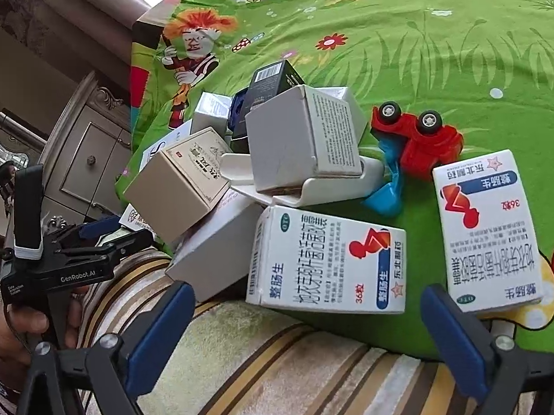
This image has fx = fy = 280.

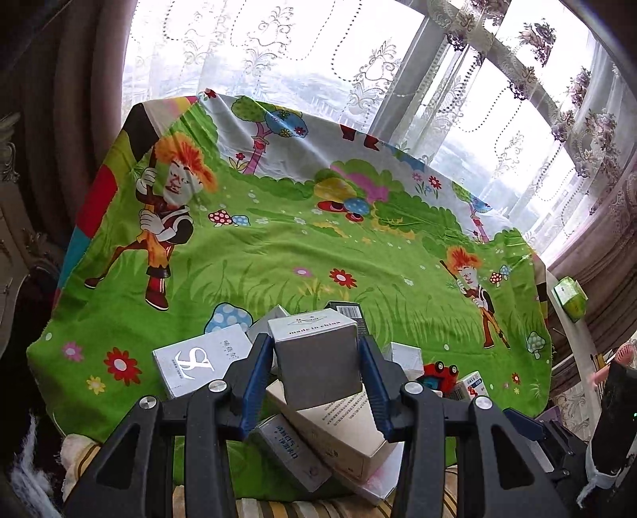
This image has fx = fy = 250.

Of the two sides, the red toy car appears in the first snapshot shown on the right.
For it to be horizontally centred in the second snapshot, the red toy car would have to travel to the left.
